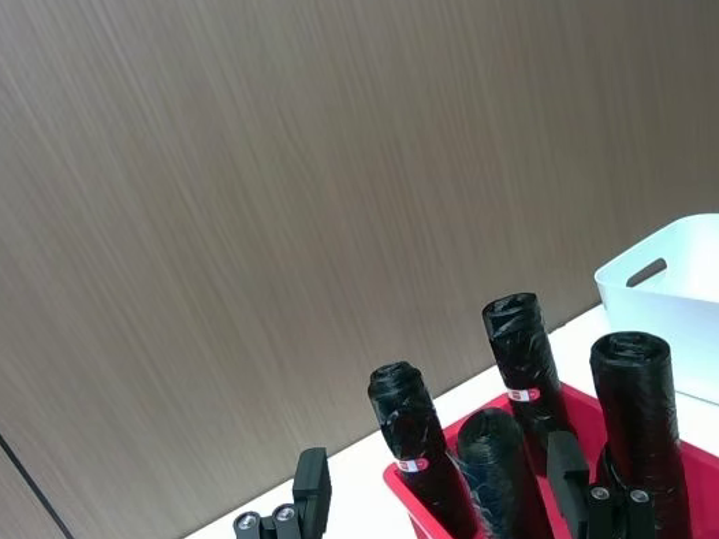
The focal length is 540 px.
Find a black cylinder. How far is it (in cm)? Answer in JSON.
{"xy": [630, 363], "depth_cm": 32.0}
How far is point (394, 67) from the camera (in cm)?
55.6
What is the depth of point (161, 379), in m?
0.509
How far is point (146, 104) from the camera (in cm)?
46.5
